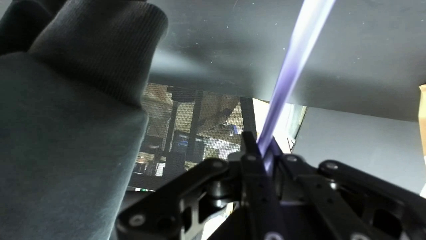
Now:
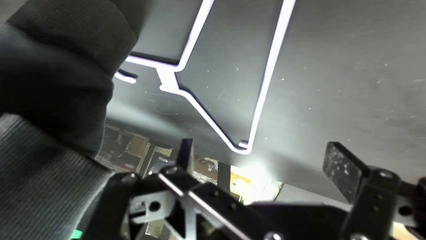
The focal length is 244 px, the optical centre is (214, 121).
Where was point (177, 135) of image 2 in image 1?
[199, 73]
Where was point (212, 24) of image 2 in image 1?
out of view
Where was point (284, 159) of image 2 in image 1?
[304, 71]
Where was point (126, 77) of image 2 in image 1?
hidden
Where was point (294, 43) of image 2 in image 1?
out of view
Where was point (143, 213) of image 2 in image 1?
on the gripper
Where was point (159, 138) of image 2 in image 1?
[183, 83]
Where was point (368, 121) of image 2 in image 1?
out of view
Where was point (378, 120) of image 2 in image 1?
out of view
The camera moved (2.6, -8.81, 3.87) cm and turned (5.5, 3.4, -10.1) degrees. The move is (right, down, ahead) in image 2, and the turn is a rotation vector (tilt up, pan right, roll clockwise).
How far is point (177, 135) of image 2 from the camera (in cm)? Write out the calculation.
Match in image 1: (199, 73)
Lens distortion: small
Corrected for the turn = (199, 73) rotated by (-5.5, -3.4, 10.1) degrees = (191, 94)
Disparity in y = 94 - 135 = -41 px
Pixels from centre = 94 - 121 = -27 px
Depth = (focal length * move down - pixels from centre * move ahead) / disparity = (244 * (-8.81) - (-27) * 3.87) / (-41) = (-2149.64 - (-104.49)) / (-41) = -2045.15 / (-41) = 49.9 cm
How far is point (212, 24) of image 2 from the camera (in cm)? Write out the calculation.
Match in image 1: out of view, so can't triangulate
Depth by eye: about 20.5 cm
